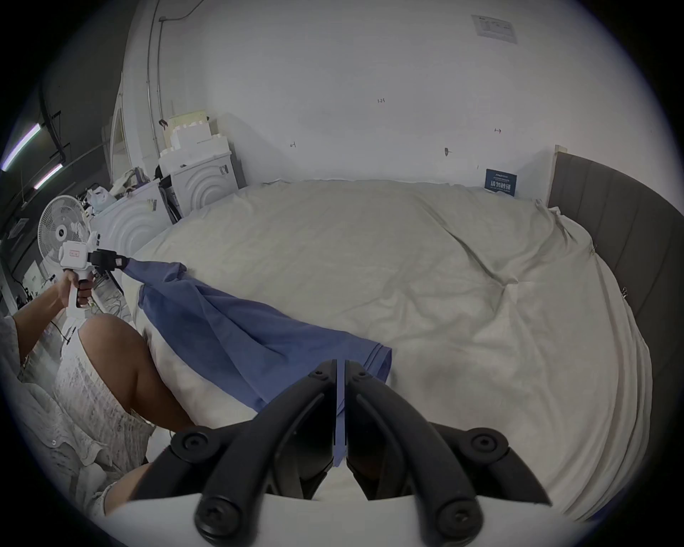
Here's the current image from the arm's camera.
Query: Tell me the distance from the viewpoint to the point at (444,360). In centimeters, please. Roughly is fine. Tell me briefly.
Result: Estimated at 22 cm.
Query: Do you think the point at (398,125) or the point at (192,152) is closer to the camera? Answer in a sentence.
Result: The point at (398,125) is closer to the camera.
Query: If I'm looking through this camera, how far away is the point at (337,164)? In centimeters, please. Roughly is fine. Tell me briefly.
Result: 114 cm.
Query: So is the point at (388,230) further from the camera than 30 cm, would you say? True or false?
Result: True
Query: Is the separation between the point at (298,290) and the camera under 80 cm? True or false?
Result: True
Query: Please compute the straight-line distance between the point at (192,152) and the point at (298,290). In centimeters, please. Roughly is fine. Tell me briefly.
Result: approx 154 cm
